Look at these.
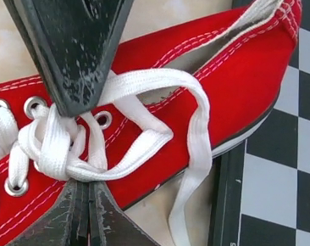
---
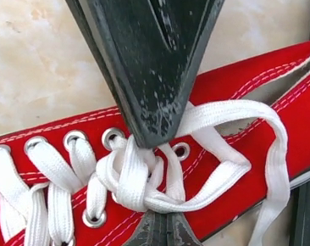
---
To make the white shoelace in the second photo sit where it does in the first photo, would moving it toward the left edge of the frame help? yes
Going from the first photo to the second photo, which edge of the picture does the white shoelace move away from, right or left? left
